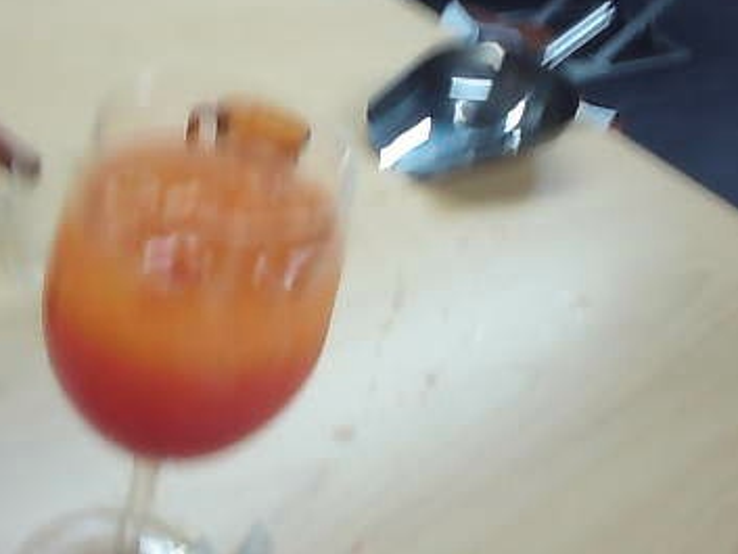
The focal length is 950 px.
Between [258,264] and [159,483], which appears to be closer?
[258,264]

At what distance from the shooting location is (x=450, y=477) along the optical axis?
1.445ft

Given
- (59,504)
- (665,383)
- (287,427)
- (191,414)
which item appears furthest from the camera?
(665,383)

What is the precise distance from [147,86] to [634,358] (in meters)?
0.363

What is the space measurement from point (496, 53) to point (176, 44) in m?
0.246

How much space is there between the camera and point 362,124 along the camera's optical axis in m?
0.690

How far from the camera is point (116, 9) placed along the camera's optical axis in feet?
2.385

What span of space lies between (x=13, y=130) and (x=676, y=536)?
0.423m

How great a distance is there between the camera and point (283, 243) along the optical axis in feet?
0.699

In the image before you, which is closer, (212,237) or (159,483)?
(212,237)

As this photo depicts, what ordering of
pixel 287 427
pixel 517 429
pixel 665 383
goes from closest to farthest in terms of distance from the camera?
pixel 287 427 → pixel 517 429 → pixel 665 383

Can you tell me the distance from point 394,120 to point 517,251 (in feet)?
0.433

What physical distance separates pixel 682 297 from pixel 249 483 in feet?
1.126

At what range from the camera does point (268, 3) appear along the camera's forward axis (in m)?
0.824

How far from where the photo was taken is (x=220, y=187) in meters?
0.232

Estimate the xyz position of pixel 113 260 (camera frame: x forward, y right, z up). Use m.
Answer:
(0.210, -0.057, 0.004)

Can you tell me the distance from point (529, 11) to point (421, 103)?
3031 mm

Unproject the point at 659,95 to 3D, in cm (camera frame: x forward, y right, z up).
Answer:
(324.4, 97.2, 61.3)

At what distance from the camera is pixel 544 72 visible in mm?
726

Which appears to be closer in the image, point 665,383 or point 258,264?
point 258,264

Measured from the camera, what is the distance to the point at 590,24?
2.626 ft

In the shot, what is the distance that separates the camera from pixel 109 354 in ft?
0.720

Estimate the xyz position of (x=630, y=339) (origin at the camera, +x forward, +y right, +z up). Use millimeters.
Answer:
(571, 152, -36)
